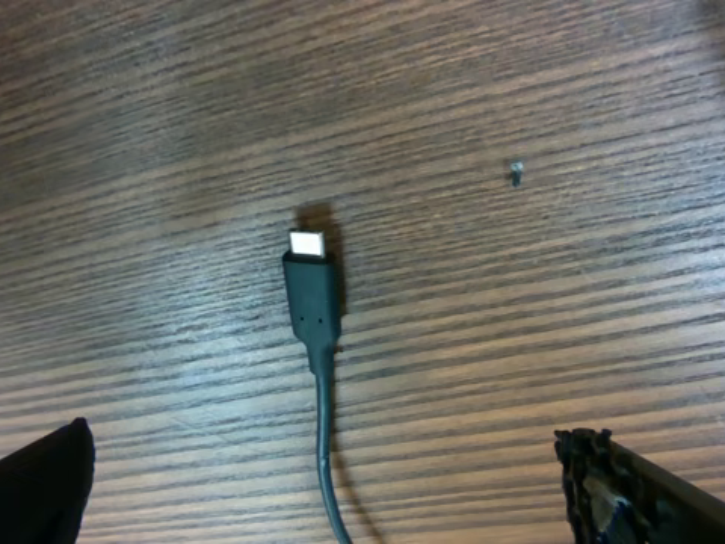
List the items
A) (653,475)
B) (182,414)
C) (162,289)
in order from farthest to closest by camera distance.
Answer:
1. (182,414)
2. (162,289)
3. (653,475)

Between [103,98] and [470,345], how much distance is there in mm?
102

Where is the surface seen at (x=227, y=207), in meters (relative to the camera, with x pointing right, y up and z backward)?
(-0.031, 0.015, -0.110)

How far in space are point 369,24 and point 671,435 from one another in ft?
0.440

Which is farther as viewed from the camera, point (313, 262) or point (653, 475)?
point (313, 262)

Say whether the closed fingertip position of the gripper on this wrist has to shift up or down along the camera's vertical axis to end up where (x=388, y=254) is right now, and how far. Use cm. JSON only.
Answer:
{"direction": "up", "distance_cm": 3.9}

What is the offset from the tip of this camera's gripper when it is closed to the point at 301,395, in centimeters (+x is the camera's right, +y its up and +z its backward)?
(-1.1, 0.0, -4.3)

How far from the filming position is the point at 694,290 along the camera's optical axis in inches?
4.63

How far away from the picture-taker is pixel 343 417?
0.464ft

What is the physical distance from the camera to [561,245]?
0.113m

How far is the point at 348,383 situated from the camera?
13.5cm

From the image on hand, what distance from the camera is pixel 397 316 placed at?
0.405ft

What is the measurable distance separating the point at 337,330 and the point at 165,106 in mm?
63

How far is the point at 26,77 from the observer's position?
96 millimetres

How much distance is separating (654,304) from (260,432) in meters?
0.111

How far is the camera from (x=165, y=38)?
0.092 meters

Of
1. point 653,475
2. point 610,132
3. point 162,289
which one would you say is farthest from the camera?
point 162,289

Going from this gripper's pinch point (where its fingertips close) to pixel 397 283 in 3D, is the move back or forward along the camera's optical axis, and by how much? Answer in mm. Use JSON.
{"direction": "forward", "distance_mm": 24}

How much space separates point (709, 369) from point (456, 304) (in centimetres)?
6.7

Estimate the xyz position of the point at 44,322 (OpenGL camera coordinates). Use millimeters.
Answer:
(-87, -14, -127)

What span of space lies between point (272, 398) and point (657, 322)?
0.101m

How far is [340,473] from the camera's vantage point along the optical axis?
154mm

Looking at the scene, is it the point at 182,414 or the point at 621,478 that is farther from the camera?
the point at 182,414

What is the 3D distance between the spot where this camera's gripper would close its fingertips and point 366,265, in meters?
0.043

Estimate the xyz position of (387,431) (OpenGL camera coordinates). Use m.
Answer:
(0.007, -0.046, -0.144)

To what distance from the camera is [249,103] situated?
0.322 ft

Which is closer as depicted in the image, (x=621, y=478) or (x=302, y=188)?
(x=621, y=478)
